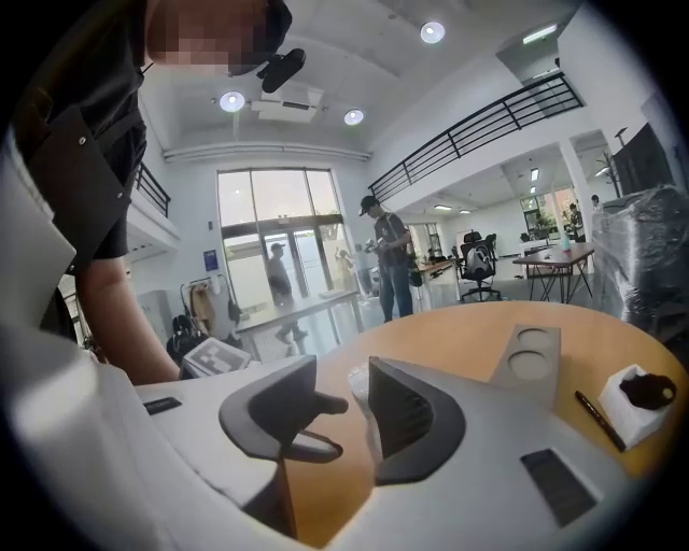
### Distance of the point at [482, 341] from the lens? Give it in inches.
19.5

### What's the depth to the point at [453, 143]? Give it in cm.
362.0

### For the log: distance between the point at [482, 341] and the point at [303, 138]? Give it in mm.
7848

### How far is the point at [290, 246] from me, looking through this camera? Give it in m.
5.781

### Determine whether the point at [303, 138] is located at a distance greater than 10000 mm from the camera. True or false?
False.

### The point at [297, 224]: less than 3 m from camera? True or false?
False.

